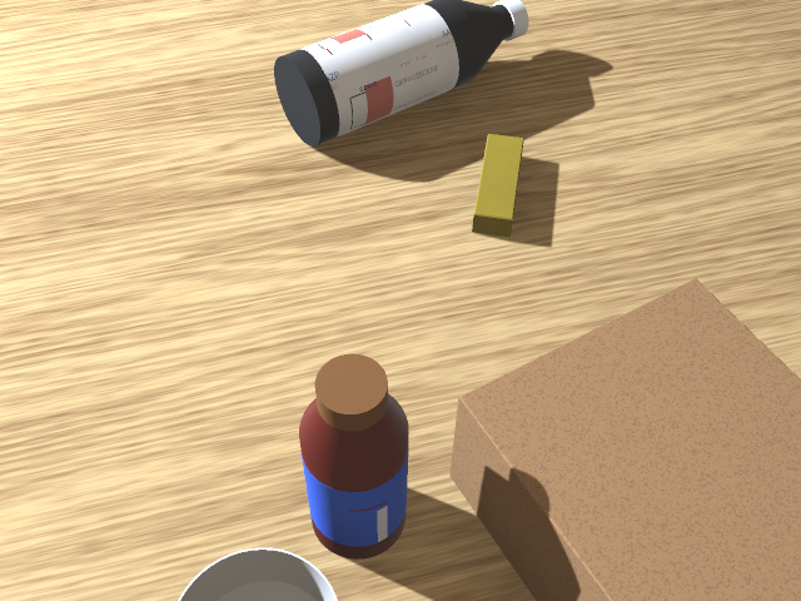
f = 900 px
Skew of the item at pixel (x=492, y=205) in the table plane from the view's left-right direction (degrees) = 80
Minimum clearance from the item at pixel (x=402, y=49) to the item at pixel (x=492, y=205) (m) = 0.053
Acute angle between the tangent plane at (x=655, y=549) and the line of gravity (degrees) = 90
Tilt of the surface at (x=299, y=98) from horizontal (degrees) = 90
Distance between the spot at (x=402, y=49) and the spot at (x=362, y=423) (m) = 0.335
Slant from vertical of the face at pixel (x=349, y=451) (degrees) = 26
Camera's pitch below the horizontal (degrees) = 51
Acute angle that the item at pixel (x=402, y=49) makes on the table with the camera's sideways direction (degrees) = 33
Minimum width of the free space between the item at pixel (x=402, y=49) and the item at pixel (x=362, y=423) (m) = 0.242
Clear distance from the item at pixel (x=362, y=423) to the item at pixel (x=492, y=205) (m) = 0.186
